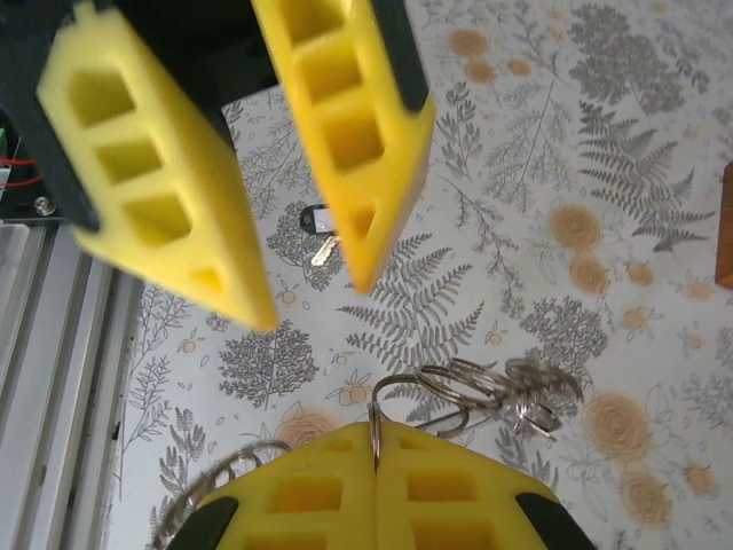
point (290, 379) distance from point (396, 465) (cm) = 22
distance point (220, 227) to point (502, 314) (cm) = 26
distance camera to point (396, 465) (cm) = 7
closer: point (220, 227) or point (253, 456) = point (220, 227)
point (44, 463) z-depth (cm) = 26
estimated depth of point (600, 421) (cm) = 28
